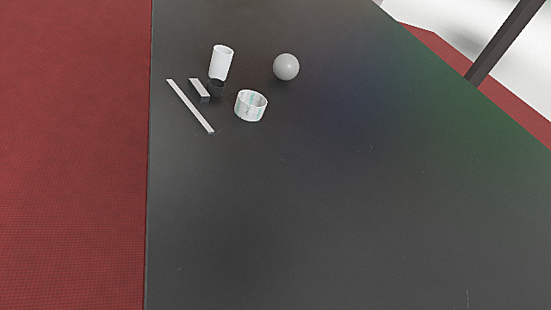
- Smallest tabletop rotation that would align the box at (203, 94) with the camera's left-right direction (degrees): 57 deg
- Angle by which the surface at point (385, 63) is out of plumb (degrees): 90 deg
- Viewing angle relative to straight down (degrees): 53 deg
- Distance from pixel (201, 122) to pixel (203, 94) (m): 0.07m
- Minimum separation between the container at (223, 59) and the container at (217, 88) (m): 0.03m
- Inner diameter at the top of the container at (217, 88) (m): 0.03m
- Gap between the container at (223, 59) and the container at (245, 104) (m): 0.07m
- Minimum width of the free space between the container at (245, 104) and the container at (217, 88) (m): 0.03m
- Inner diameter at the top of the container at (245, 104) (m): 0.05m
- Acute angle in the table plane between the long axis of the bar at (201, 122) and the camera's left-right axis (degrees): 52 deg
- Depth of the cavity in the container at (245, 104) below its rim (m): 0.03m
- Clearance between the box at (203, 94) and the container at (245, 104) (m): 0.04m
